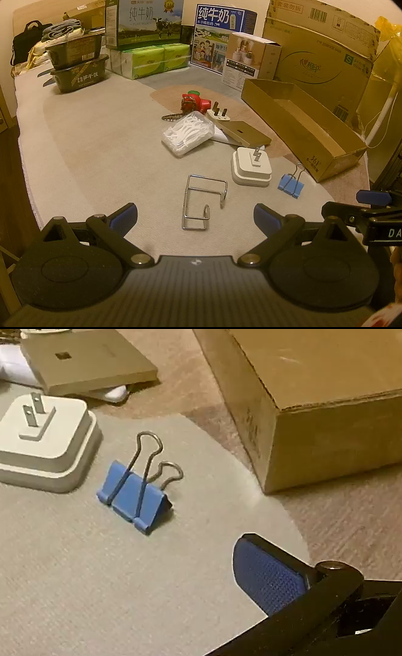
Q: So how far away from us is the white plug adapter at [44, 442] in this picture?
1) 26.8 centimeters
2) 52.1 centimeters
3) 13.8 centimeters
4) 7.1 centimeters
A: 1
Q: So how far away from us is the blue binder clip at [136, 490] in this picture?
1) 26.3 centimeters
2) 12.6 centimeters
3) 18.2 centimeters
4) 8.8 centimeters
A: 1
Q: So how far away from us is the flat tan box at [90, 362] in this picture?
1) 60.0 centimeters
2) 196.9 centimeters
3) 33.1 centimeters
4) 108.7 centimeters
A: 3
Q: So how far away from us is the empty cardboard tray at [385, 426] in this picture?
1) 26.2 centimeters
2) 41.3 centimeters
A: 1
Q: So how far away from us is pixel [84, 348] in this picture?
1) 34.7 centimeters
2) 155.0 centimeters
3) 16.4 centimeters
4) 73.4 centimeters
A: 1
Q: So how far away from us is pixel [242, 366] in this picture?
1) 58.6 centimeters
2) 12.2 centimeters
3) 26.8 centimeters
A: 3
